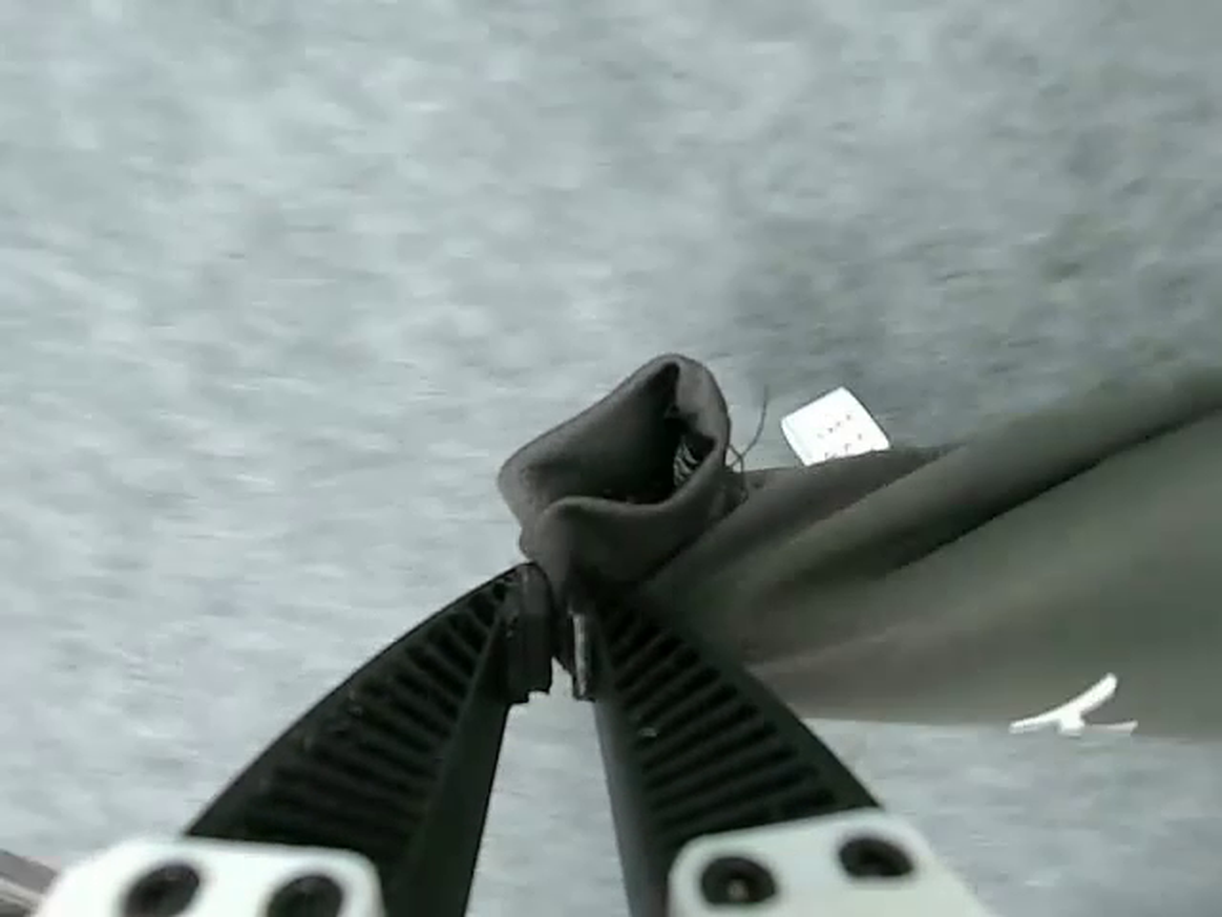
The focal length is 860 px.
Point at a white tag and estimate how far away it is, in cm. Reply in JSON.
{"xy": [833, 428], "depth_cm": 18.5}
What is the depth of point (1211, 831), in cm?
22.2
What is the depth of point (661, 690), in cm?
10.1
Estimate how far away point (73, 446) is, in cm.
19.3
